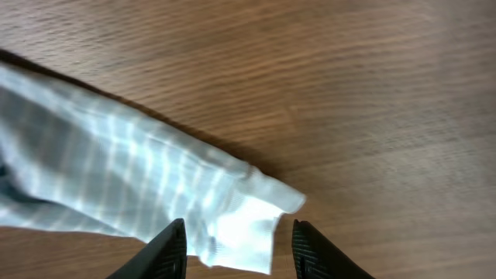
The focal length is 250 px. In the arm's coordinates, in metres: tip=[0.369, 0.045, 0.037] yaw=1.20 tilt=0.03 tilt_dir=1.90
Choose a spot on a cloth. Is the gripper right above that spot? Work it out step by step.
Cloth: pixel (107, 173)
Going straight down, the gripper lands at: (244, 174)
Gap right in the picture: about -0.074 m
Gap up in the picture: about -0.002 m
Picture right, in the arm's axes = (cos(yaw), sin(yaw)) = (cos(1.20), sin(1.20)) = (0.362, 0.932)
Picture up, in the arm's axes = (-sin(yaw), cos(yaw)) = (-0.932, 0.362)
Move = gap right * picture right + gap up * picture up = -0.074 * (0.362, 0.932) + (-0.002) * (-0.932, 0.362) = (-0.025, -0.070) m
Goal = tip + move = (0.369, 0.045) + (-0.025, -0.070) = (0.344, -0.025) m
Distance to move = sqrt((-0.025)^2 + (-0.070)^2) = 0.074 m
Lined up (within 0.02 m)? 0.074 >= 0.02, so no
